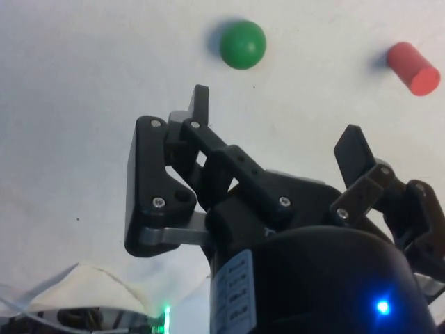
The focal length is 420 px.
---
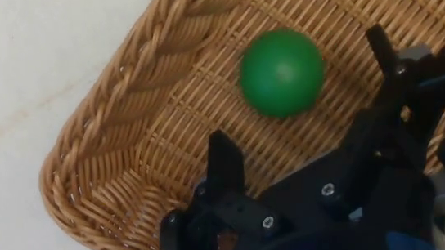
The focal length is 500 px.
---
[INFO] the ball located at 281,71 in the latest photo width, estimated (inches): 1.8
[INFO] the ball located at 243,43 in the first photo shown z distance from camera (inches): 14.9
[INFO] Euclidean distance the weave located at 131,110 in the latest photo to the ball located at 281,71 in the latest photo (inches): 3.3
